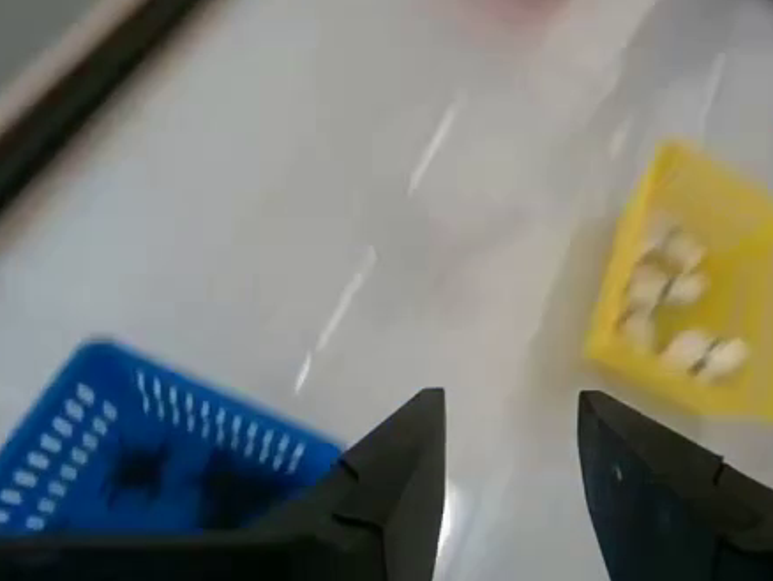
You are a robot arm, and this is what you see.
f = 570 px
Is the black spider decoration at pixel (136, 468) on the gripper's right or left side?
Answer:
left
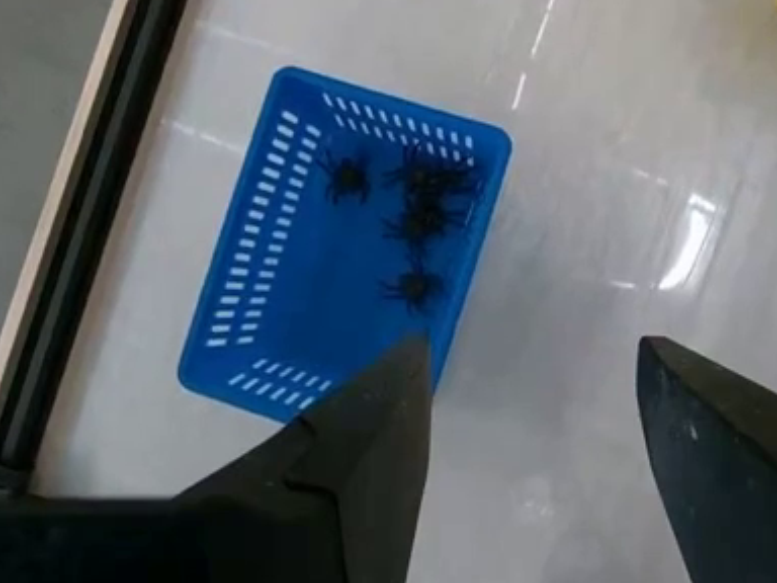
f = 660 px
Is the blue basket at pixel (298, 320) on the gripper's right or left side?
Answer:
left
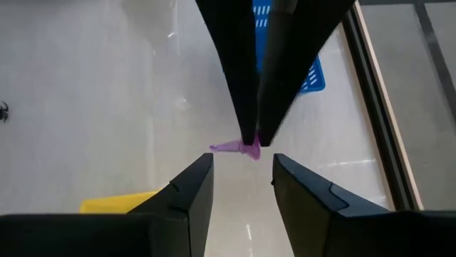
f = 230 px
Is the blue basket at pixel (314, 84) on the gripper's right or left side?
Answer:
right
